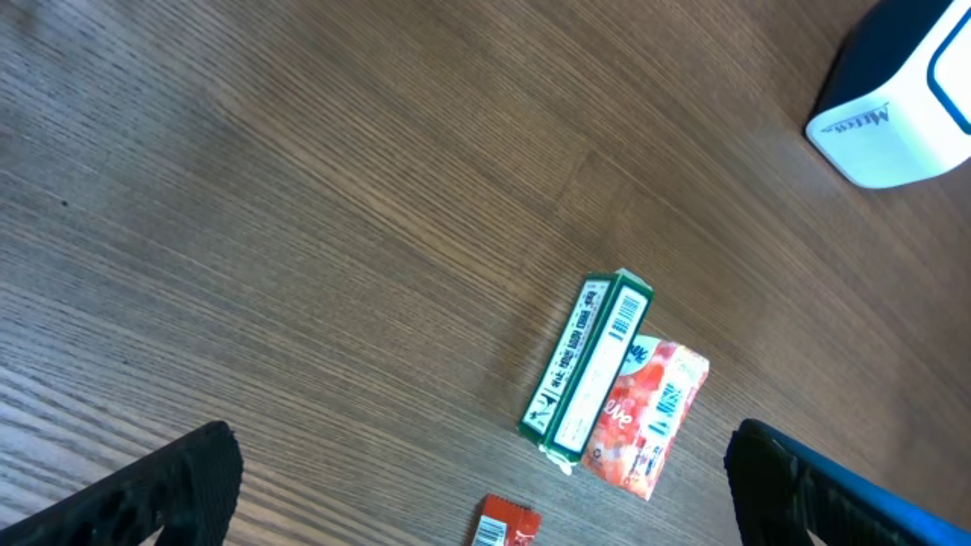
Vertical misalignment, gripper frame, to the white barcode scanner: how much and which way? 0.019 meters up
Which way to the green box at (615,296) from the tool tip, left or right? right
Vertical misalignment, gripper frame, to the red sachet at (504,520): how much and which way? 0.157 meters down
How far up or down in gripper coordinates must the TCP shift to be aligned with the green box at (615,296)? 0.045 meters down
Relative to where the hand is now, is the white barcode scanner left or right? right
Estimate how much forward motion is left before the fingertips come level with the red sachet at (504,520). 0.103 meters
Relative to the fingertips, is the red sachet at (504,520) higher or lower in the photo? lower
